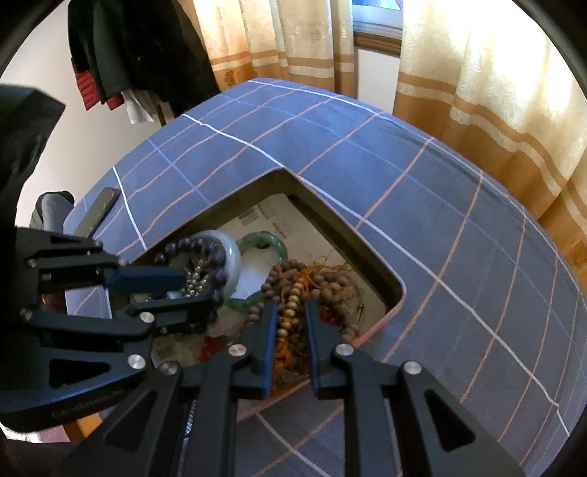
> Need to know how much deeper the point at (250, 190) is than the point at (107, 256). In inches, please.
3.2
> Need to know how much deeper the point at (352, 214) is than the point at (297, 366). In inches, please.
3.7
> Need to know how much deeper the point at (358, 148) is than the point at (418, 251). In inches, please.
2.7
> the point at (447, 147) further than 19 inches from cam
no
> how far is it the point at (352, 214) to the point at (358, 148)
In inches, please.
4.2
> Estimate how far the point at (297, 366) lies from the point at (250, 190) in the physical scene. In inches, please.
5.7
> Distance, the point at (418, 251) to the point at (447, 147)? In inches, please.
7.5
